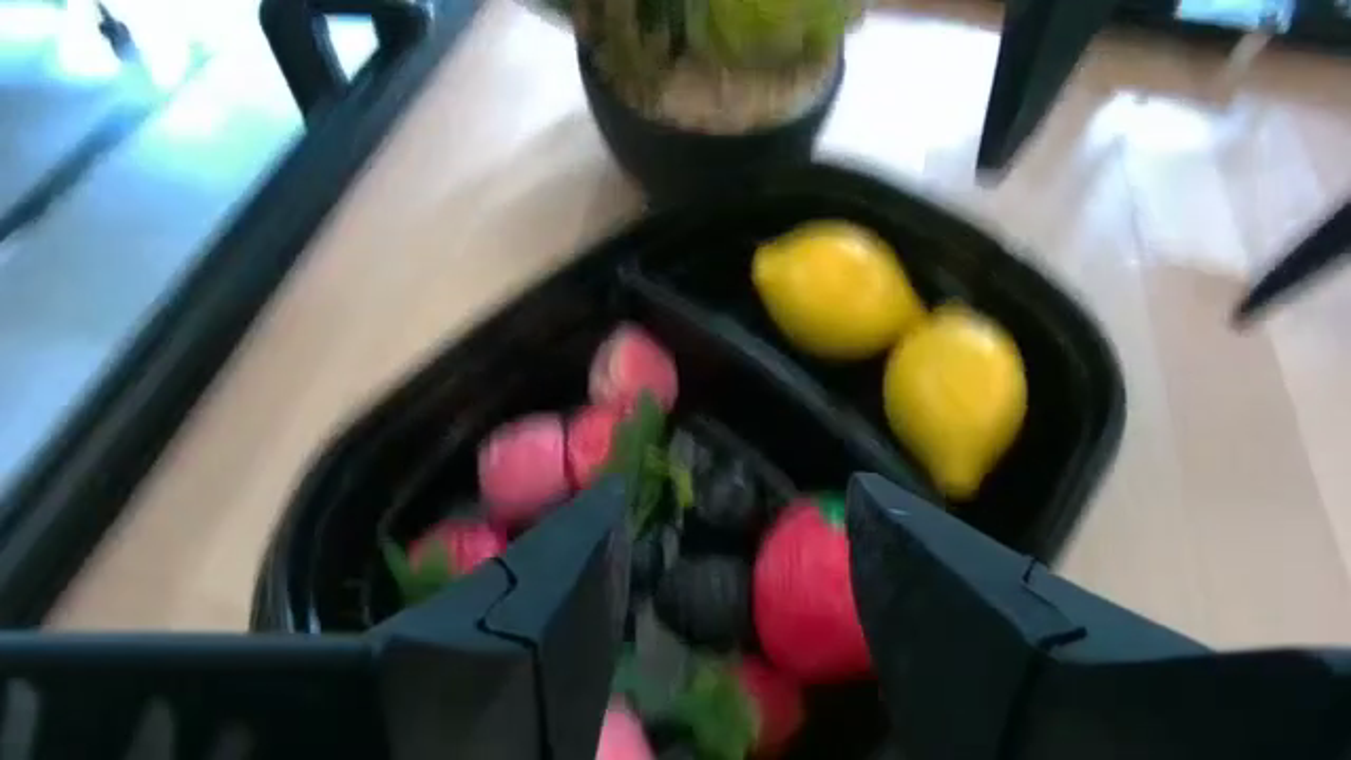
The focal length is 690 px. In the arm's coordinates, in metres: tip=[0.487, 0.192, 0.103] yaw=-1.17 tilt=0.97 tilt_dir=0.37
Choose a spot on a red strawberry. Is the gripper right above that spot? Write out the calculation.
Red strawberry: pixel (807, 596)
Spot straight below the gripper: (709, 652)
Error right in the image: about 0.024 m
Error up in the image: about 0.010 m
Image right, in the arm's axes = (cos(yaw), sin(yaw)) = (cos(-1.17), sin(-1.17)) = (0.390, -0.921)
Image up, in the arm's axes = (-sin(yaw), cos(yaw)) = (0.921, 0.390)
Move = error right * image right + error up * image up = 0.024 * (0.390, -0.921) + 0.010 * (0.921, 0.390) = (0.019, -0.018) m
New position = tip + move = (0.487, 0.192) + (0.019, -0.018) = (0.506, 0.174) m
Distance to move = sqrt(0.019^2 + (-0.018)^2) = 0.026 m
Lined up (within 0.02 m)? 0.026 >= 0.02, so no
